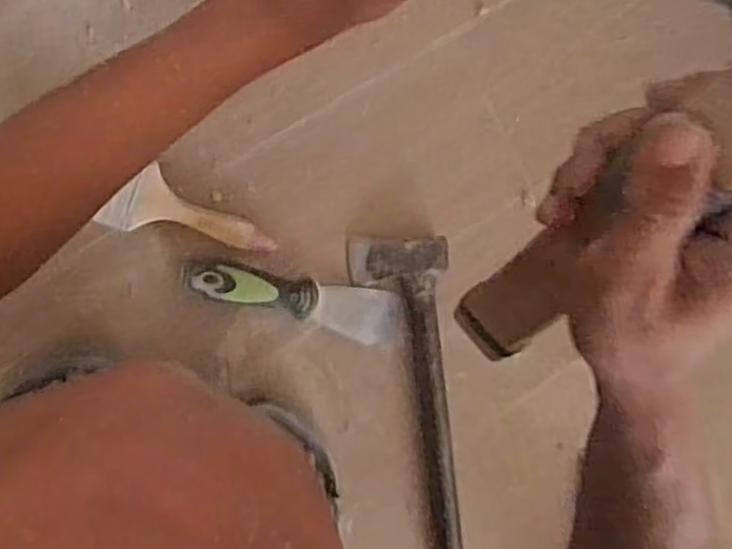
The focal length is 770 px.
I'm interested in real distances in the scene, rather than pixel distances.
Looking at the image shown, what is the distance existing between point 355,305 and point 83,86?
1.079ft

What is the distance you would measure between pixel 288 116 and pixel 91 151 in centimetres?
25.3

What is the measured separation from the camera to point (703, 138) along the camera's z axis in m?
0.260

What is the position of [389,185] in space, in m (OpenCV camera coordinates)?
(0.015, -0.073, 0.640)

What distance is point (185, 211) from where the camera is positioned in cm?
56.6

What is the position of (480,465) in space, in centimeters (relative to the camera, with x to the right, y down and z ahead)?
(8.8, 15.7, 68.9)

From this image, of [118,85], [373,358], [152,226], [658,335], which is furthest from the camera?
[373,358]

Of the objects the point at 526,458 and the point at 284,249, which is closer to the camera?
the point at 284,249

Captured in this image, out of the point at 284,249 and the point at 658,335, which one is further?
the point at 284,249

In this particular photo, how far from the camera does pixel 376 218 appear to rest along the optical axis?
2.091ft

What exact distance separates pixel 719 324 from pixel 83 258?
41.9cm

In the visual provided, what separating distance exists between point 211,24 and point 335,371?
344 millimetres

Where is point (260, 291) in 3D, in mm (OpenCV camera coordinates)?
(-82, 12, 577)

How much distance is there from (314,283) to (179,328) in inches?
4.35

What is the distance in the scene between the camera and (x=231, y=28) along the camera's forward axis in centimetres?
36.4

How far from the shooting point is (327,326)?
0.628 meters

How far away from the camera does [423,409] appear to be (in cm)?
65.9

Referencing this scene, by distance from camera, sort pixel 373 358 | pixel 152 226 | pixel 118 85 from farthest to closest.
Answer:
1. pixel 373 358
2. pixel 152 226
3. pixel 118 85

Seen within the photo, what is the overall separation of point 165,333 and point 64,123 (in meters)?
0.268

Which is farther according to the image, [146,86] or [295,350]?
[295,350]

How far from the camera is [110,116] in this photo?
358 millimetres

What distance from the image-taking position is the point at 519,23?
64.7 centimetres

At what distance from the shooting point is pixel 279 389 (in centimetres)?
62.3
